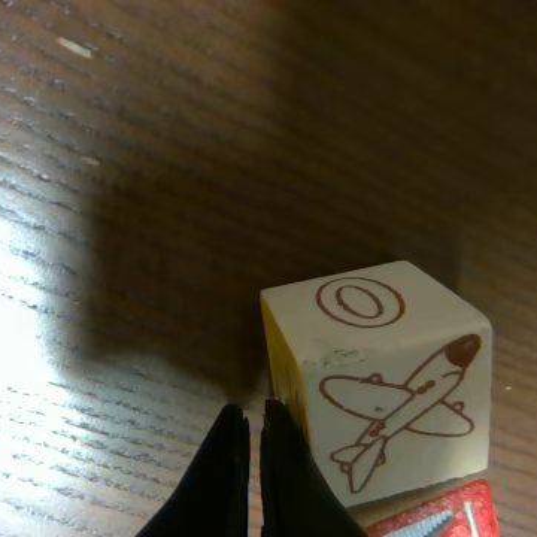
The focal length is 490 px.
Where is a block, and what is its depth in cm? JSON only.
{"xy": [376, 337], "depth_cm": 7.6}
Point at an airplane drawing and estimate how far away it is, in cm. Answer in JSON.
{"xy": [409, 407], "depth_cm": 7.8}
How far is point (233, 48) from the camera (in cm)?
8.1
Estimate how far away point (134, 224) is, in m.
0.088
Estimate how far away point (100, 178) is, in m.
0.084
